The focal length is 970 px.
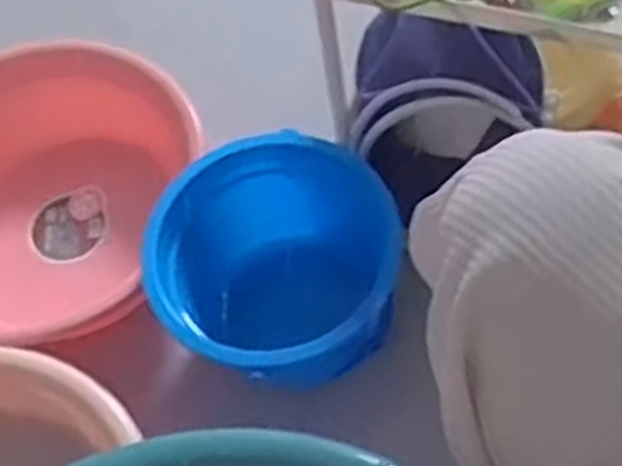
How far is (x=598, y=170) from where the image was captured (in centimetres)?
37.3

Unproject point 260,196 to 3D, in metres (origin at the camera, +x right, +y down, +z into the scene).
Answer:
(-0.043, -0.032, 0.842)

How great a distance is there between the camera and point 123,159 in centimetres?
98.5

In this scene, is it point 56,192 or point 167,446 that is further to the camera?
point 56,192

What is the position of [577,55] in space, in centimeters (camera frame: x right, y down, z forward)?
(23.5, -15.7, 83.2)

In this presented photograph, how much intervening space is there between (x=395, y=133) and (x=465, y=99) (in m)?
0.095

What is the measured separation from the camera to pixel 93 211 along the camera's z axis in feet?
3.240

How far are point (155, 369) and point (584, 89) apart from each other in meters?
0.476

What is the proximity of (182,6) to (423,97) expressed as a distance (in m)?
1.374

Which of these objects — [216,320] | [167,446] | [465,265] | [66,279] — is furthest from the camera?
[66,279]

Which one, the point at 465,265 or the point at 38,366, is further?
the point at 38,366

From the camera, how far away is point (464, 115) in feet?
2.739

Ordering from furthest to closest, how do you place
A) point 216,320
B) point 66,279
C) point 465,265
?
point 66,279, point 216,320, point 465,265

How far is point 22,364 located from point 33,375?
12 mm

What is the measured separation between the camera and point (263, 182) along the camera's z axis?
837 millimetres

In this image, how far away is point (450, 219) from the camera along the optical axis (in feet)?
1.314

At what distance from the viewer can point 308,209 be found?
33.03 inches

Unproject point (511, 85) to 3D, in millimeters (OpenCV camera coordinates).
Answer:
(177, -130, 834)

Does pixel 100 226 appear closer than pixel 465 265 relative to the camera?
No

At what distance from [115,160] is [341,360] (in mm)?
337

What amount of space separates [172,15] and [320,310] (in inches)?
55.46

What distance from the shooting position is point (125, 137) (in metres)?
0.977

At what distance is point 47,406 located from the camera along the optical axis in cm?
80.6
